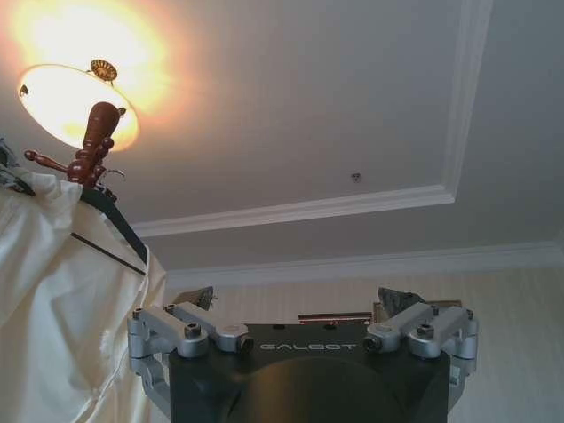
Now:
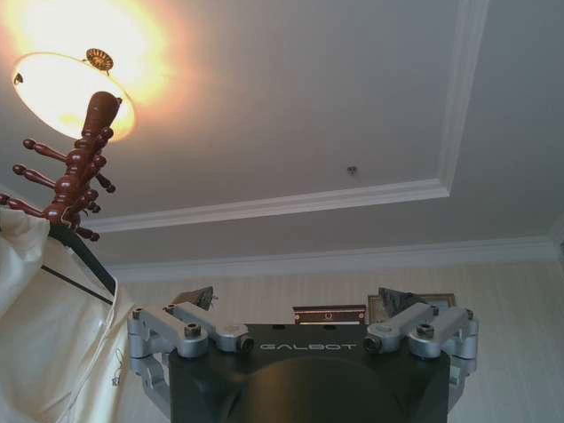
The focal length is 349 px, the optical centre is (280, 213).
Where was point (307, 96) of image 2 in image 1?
[309, 103]
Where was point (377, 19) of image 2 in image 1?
[378, 26]
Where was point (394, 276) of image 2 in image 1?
[400, 283]
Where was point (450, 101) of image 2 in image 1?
[453, 106]
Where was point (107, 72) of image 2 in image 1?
[110, 82]
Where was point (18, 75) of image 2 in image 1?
[23, 86]
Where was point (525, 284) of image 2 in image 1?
[533, 290]
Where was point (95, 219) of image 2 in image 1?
hidden
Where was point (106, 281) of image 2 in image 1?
moved
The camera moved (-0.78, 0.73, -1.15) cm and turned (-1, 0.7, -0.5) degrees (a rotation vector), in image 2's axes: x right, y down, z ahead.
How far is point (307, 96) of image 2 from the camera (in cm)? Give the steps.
In image 1: (309, 103)
Lens distortion: small
Corrected for the turn = (309, 103) rotated by (1, -0.7, 0.5) degrees = (306, 97)
Disparity in x = 306 − 307 = -1 px, too small to triangulate
Depth ≈ 213.3 cm
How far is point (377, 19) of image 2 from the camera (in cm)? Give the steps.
In image 1: (378, 26)
Lens distortion: small
Corrected for the turn = (378, 26) rotated by (1, -0.7, 0.5) degrees = (376, 20)
Disparity in x = 376 − 377 = -1 px, too small to triangulate
Depth ≈ 168.9 cm
